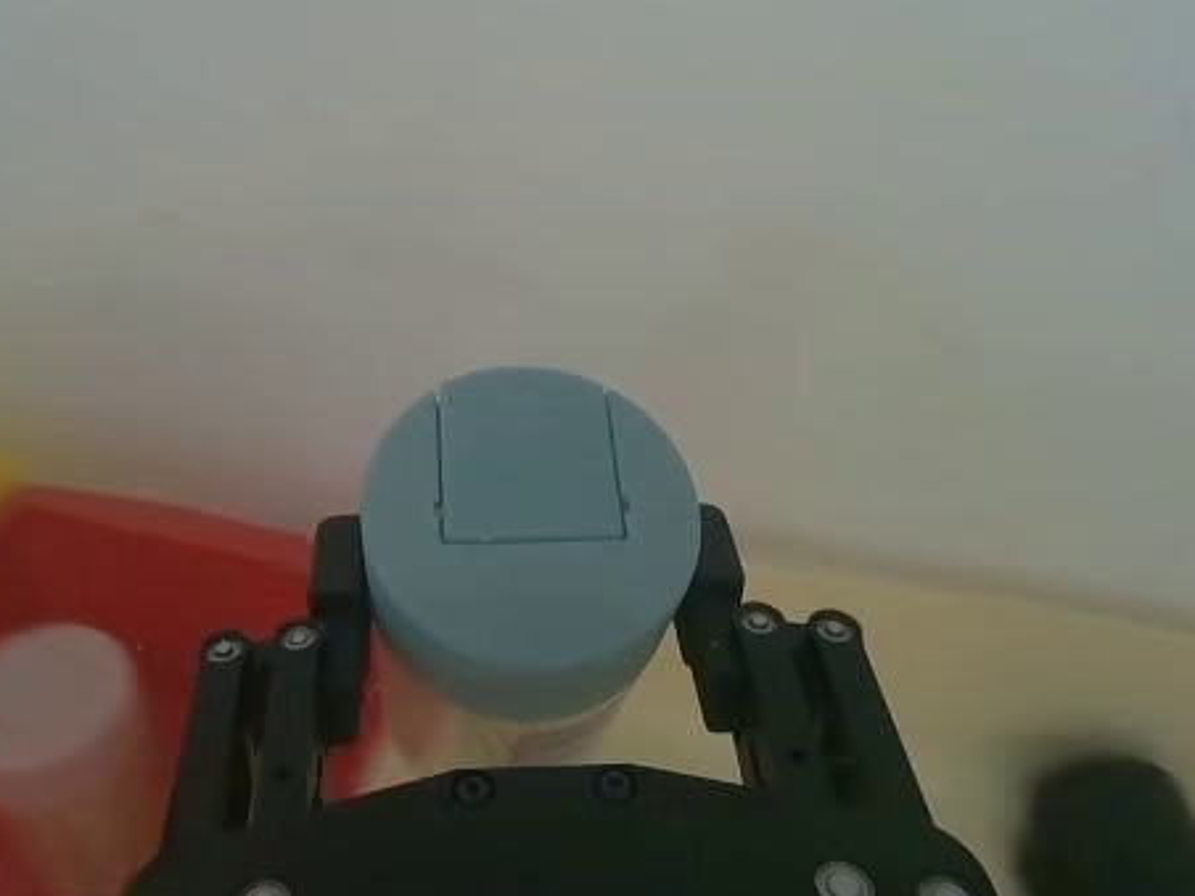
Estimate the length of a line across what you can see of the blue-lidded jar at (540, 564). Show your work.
Real size: about 4.7 cm
Opposite edges: (370, 582), (696, 549)
Size in the image = sqrt((696 - 370)^2 + (582 - 549)^2) = 328 px
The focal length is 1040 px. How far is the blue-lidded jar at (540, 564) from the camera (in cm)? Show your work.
Distance = focal length * real size / size in the image = 1040 * 4.7 / 328 = 14.9 cm
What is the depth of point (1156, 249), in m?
0.243
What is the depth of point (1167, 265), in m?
0.245
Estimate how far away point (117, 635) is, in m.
0.396
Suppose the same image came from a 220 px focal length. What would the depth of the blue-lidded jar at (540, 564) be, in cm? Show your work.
Distance = focal length * real size / size in the image = 220 * 4.7 / 328 = 3.2 cm
